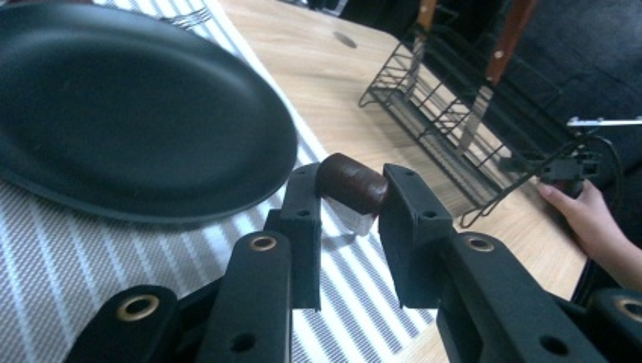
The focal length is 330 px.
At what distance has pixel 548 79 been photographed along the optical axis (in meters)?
1.294

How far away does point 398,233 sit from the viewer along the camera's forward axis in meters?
0.086

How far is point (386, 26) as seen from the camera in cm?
162.9

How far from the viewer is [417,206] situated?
0.080m

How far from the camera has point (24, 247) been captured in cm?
15.7

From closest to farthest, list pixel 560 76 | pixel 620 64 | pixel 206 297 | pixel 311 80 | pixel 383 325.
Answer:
pixel 206 297 → pixel 383 325 → pixel 311 80 → pixel 620 64 → pixel 560 76

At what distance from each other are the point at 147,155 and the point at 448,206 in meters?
0.316

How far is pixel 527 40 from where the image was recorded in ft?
4.361

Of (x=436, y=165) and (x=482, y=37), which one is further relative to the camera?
(x=482, y=37)

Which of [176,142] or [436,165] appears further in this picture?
[436,165]

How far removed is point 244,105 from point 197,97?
40 mm

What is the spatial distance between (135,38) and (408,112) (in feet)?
1.223

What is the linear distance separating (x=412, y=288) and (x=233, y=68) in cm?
27.7

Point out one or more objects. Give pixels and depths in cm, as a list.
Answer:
- plate (137, 114): 23.4 cm

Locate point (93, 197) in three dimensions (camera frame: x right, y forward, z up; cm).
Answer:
(-11.6, 16.6, -0.8)

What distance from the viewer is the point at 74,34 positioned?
23.6 cm

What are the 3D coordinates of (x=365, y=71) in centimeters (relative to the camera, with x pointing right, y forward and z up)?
(7.3, 53.7, 18.0)

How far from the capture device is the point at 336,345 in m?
0.202
